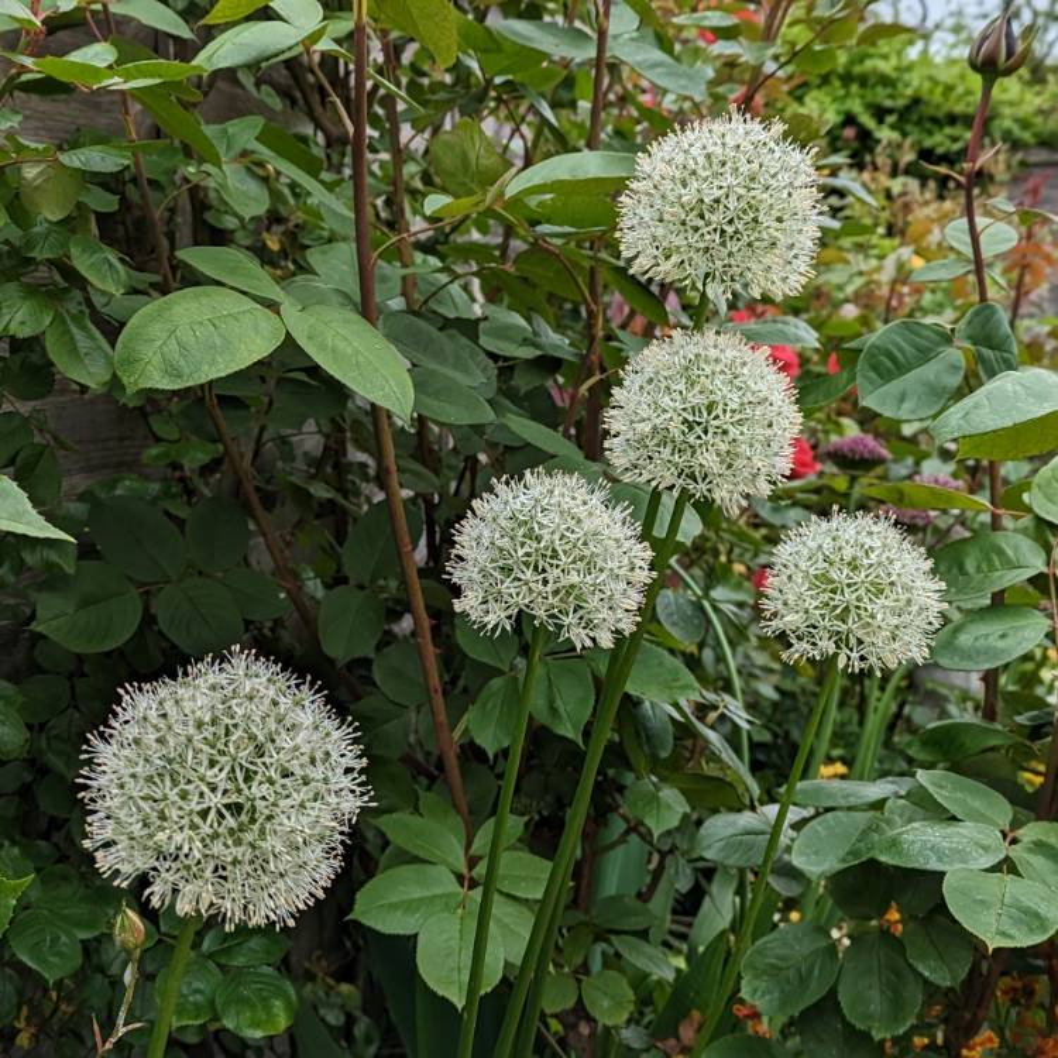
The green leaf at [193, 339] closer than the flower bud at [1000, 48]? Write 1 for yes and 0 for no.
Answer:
1
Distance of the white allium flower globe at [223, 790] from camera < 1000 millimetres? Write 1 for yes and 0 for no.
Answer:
1
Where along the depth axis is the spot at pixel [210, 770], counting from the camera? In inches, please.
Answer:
Around 26.0 inches
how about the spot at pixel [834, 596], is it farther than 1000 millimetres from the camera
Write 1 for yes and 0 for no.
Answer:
0
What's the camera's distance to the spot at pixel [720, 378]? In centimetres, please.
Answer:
Around 69.7 centimetres
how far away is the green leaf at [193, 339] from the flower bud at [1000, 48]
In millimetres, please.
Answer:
Around 398 millimetres
